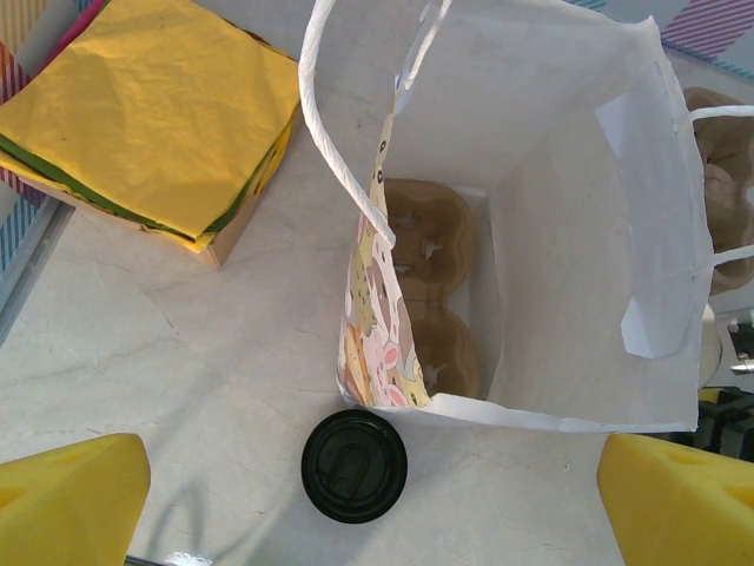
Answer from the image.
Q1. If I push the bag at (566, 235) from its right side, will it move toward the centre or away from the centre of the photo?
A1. toward the centre

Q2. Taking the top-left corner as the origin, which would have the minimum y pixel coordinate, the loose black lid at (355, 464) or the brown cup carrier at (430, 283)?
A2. the brown cup carrier

